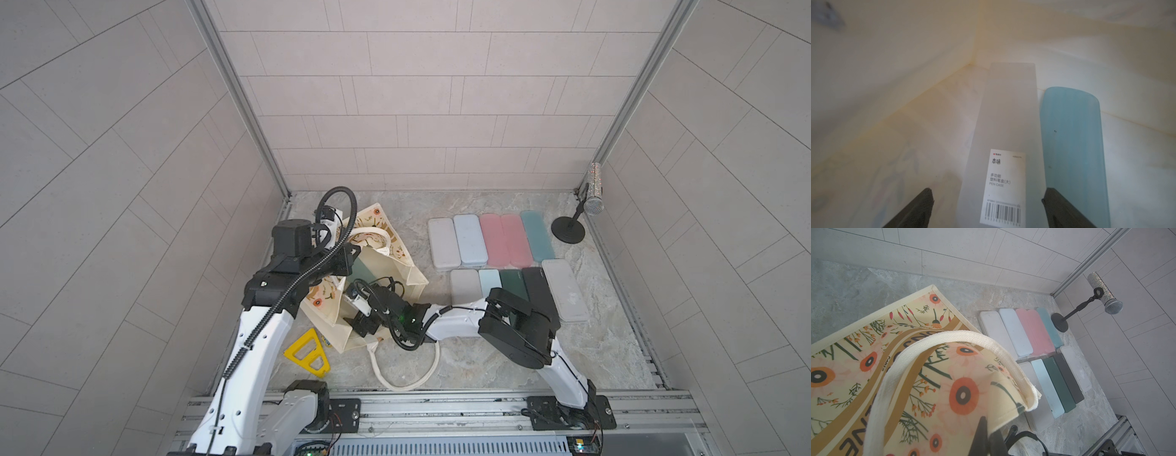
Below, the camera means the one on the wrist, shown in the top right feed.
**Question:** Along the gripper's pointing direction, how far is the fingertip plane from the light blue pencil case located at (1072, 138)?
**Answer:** About 71 mm

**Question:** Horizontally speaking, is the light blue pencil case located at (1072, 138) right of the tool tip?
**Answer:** Yes

